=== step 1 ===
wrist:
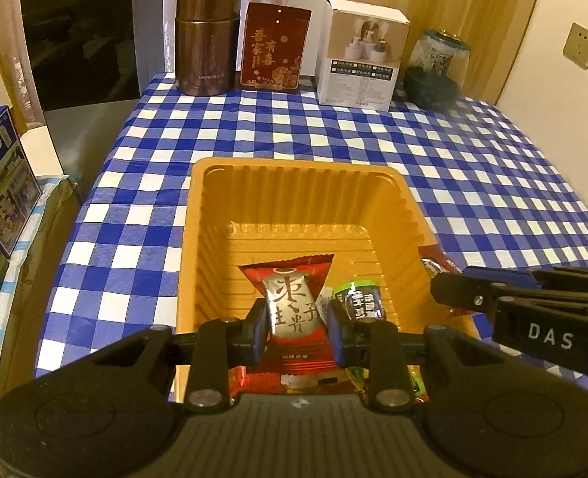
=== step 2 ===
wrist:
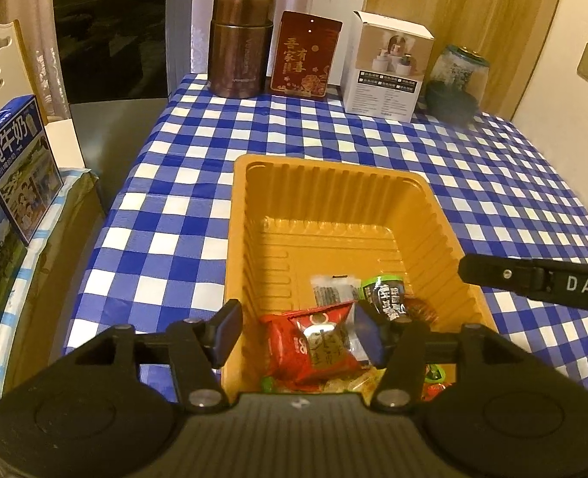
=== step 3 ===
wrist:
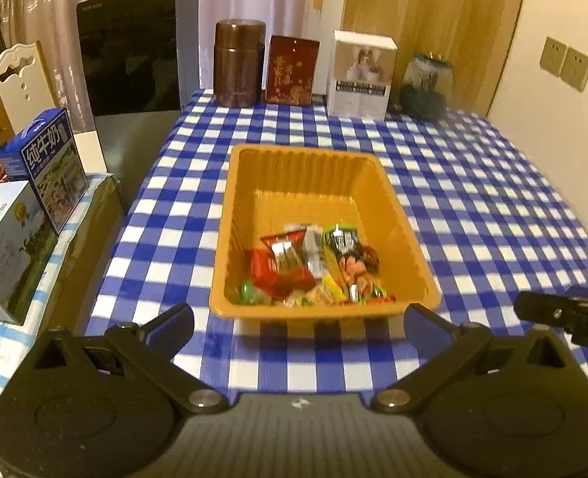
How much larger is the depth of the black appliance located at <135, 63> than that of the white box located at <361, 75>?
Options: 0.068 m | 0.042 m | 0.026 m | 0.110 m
0.110 m
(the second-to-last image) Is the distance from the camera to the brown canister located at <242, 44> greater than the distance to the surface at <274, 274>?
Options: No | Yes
Yes
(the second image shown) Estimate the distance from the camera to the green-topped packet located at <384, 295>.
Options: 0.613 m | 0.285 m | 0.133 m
0.285 m
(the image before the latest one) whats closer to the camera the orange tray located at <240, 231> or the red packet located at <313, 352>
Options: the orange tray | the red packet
the red packet
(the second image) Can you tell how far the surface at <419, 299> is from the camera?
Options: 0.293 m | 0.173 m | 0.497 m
0.293 m
